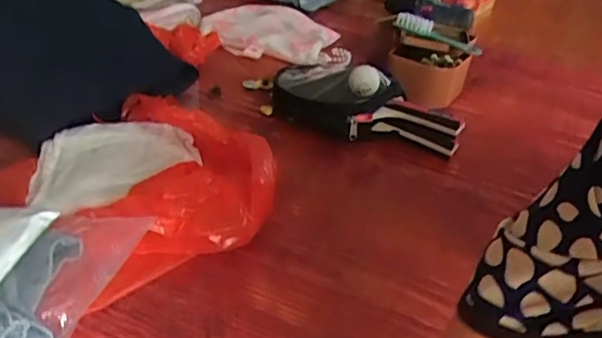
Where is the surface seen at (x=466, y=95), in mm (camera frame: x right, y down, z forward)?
(253, -112, 873)

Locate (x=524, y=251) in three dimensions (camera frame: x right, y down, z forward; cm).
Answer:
(11.8, 4.4, 30.0)

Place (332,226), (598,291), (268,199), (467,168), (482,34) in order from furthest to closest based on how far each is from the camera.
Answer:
(482,34)
(467,168)
(332,226)
(268,199)
(598,291)

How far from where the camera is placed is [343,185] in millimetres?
660

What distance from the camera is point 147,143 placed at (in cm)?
65.2

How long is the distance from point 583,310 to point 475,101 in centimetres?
61.7

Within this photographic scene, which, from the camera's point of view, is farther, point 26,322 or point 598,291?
point 26,322

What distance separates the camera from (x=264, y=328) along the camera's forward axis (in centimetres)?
47.0

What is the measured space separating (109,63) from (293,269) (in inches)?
14.39

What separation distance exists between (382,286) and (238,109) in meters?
0.335

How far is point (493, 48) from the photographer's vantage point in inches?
43.59

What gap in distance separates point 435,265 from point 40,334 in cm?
35.8

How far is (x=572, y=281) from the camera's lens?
288mm

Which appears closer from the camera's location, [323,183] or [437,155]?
[323,183]

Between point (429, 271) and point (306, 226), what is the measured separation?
13.1 cm

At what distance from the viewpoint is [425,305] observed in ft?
1.673

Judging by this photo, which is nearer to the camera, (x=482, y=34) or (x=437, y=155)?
(x=437, y=155)

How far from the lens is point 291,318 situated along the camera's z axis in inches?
18.97

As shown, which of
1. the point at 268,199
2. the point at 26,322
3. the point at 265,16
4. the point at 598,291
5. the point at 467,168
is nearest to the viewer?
the point at 598,291

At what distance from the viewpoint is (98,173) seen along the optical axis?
588 millimetres

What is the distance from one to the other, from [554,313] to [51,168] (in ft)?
1.625

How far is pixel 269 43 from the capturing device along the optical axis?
36.22 inches

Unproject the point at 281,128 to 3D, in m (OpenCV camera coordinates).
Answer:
(-0.025, -0.051, 0.724)
